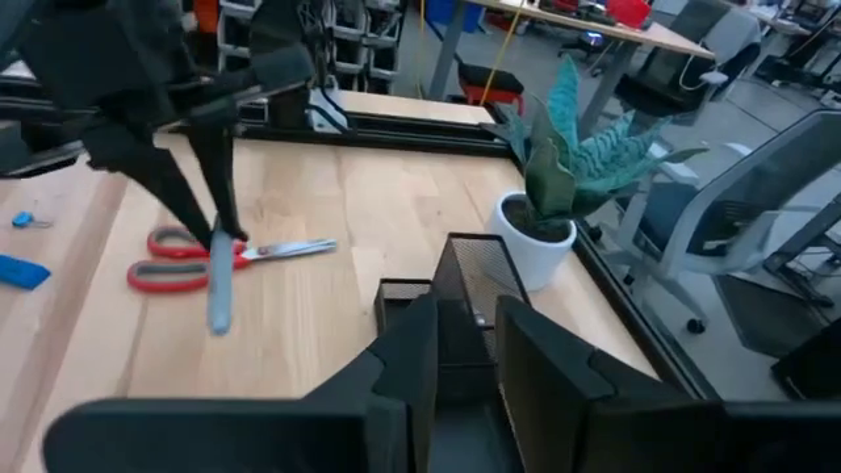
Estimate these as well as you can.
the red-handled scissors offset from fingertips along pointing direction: 250 millimetres.
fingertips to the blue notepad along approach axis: 219 millimetres.
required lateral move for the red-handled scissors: Left.
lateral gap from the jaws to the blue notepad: 342 millimetres to the left.
